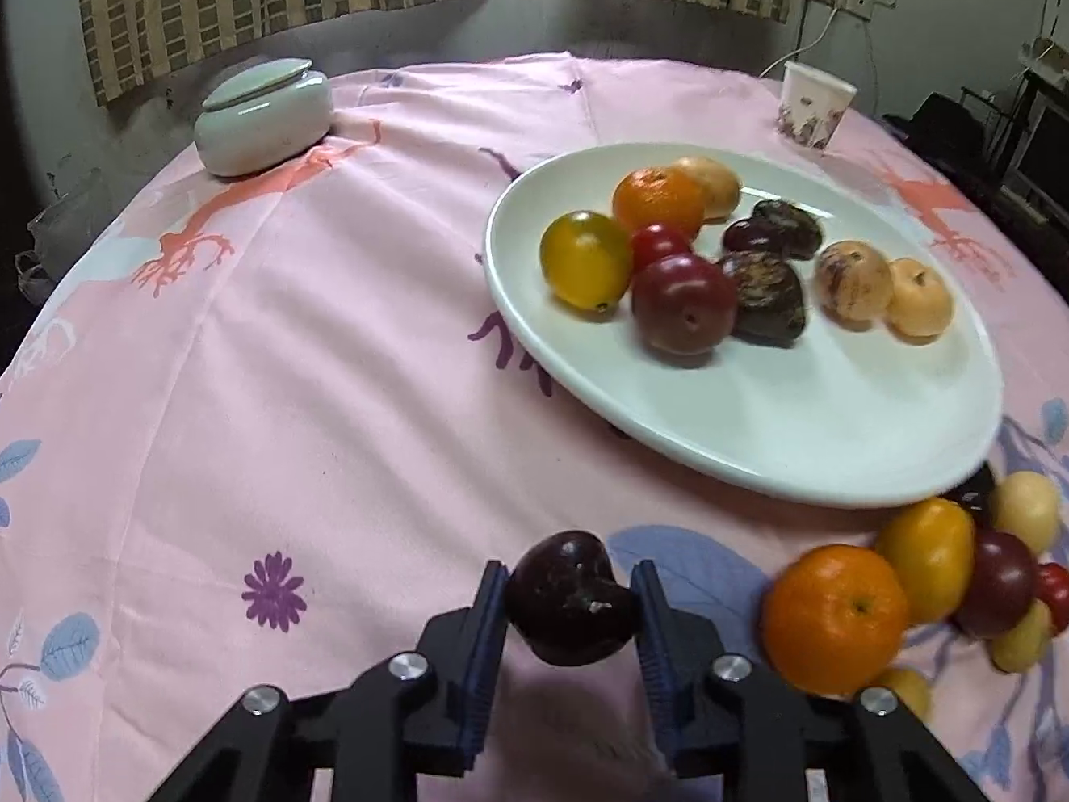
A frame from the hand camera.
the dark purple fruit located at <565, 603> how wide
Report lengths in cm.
2.6
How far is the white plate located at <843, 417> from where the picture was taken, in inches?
7.2
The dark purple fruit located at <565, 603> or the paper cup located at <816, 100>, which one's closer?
dark purple fruit
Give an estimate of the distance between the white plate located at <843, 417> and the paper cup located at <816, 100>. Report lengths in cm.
34.6
